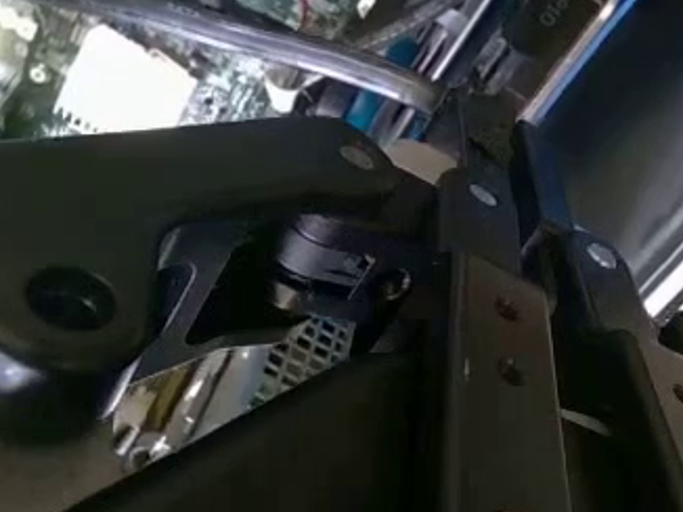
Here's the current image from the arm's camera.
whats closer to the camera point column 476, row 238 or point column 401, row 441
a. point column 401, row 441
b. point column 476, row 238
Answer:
a
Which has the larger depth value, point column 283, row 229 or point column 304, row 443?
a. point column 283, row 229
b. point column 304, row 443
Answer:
a
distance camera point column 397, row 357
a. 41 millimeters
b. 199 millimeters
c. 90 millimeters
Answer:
c
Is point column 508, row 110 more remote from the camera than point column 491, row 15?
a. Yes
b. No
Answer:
b
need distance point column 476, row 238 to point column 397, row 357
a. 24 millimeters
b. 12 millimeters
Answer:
a
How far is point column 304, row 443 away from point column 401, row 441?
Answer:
10 millimeters
